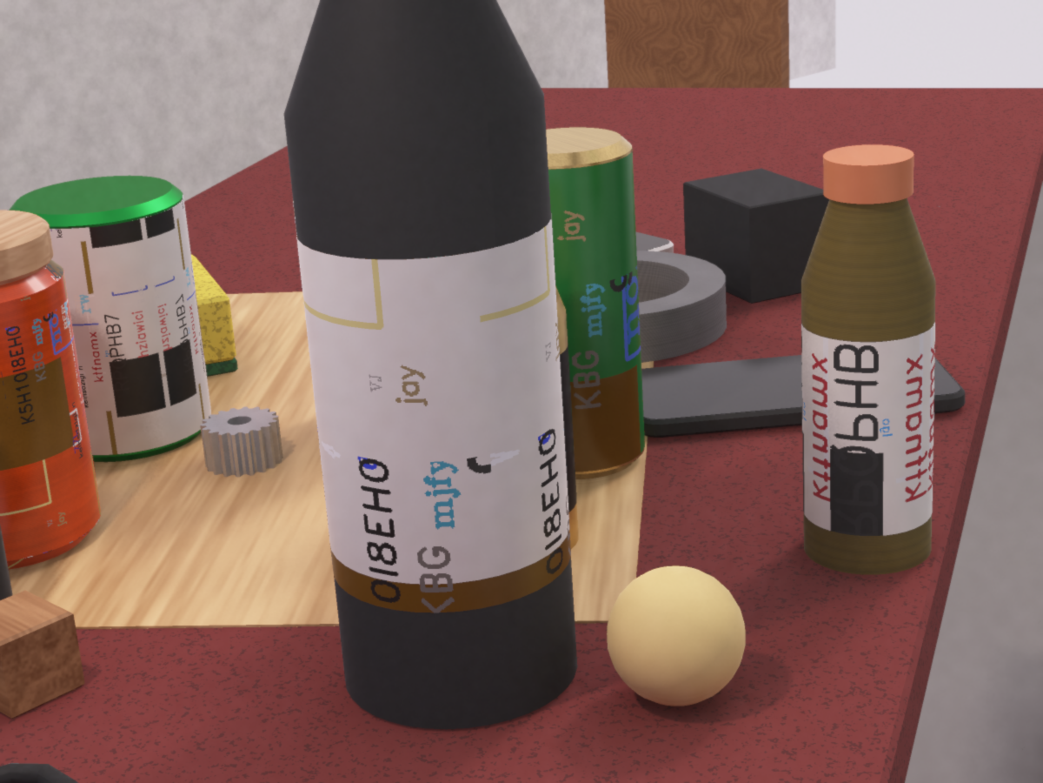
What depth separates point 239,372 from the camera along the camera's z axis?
35.03 inches

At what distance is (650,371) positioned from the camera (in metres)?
0.830

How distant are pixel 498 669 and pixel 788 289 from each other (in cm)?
44.0

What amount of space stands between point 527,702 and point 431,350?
0.396ft

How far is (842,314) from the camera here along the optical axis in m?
0.616

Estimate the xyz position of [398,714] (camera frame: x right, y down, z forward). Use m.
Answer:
(-0.038, 0.100, 0.567)

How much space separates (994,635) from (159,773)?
6.726ft

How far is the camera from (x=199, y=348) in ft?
2.635

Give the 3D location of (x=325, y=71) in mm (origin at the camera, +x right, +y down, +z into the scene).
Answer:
(-54, -89, 509)

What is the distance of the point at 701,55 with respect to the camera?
3867 millimetres

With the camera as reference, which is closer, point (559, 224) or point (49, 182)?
point (559, 224)

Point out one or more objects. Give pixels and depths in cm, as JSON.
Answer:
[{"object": "can", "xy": [129, 310], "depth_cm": 76.6}, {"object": "box", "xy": [754, 230], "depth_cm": 93.1}]

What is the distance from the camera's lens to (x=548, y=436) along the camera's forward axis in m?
0.551

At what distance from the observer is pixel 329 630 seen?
0.632m

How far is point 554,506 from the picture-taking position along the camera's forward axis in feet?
1.835

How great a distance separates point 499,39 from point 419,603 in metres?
0.168

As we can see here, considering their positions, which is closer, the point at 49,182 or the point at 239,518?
the point at 239,518

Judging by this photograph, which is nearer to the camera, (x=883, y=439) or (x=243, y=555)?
(x=883, y=439)
